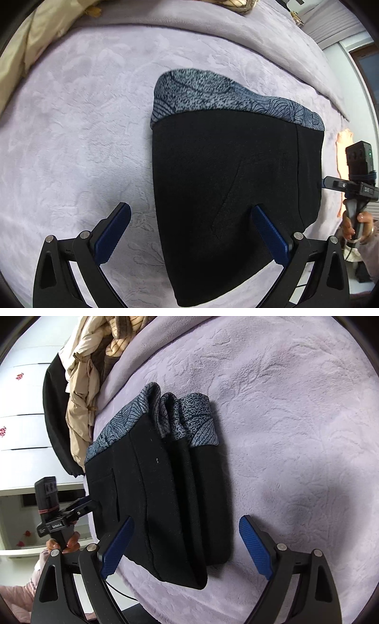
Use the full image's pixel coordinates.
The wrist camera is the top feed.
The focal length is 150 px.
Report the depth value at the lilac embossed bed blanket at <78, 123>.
12.2 cm
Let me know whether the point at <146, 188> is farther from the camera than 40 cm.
No
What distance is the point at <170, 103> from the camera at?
12.1 cm
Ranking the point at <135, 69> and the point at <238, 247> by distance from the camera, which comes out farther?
The point at <135, 69>
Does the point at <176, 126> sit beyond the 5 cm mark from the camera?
Yes
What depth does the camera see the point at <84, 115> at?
12.4 cm
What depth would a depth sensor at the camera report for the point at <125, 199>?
13.7 cm
